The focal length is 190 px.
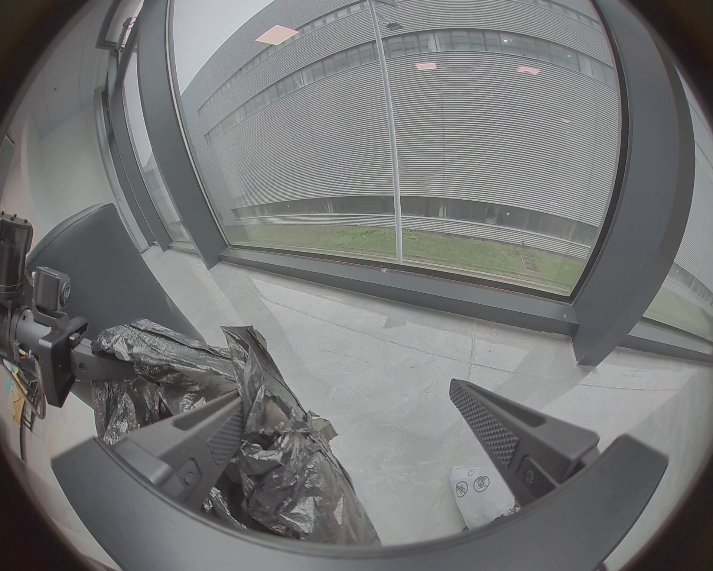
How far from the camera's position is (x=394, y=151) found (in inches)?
14.14

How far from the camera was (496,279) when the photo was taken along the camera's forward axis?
0.418m

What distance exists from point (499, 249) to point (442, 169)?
0.221 m

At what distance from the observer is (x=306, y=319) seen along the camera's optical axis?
1.652 ft

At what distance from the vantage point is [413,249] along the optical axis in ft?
1.603

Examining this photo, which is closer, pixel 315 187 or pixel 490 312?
pixel 490 312

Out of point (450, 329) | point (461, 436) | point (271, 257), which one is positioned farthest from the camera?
point (271, 257)

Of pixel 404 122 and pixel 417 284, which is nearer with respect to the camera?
pixel 404 122

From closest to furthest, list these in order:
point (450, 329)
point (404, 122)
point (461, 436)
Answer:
point (461, 436), point (404, 122), point (450, 329)

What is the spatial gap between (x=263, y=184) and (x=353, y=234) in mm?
369

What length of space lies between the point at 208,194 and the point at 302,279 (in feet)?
2.267

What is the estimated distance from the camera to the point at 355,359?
0.392 metres

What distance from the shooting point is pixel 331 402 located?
0.325 m

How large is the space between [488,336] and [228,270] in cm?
102.6

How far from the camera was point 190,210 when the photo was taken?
712 mm

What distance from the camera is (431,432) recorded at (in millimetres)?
258

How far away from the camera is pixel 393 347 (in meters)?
0.400

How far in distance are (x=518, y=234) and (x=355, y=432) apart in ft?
1.667

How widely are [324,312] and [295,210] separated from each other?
13.53 inches

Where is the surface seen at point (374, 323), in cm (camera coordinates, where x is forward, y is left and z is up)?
(45.9, -4.6, -8.9)

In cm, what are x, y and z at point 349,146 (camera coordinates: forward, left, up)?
(39.1, 1.4, 32.8)

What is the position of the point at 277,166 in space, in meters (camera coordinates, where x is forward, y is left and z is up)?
(0.506, 0.237, 0.367)

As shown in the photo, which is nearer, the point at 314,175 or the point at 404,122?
the point at 404,122
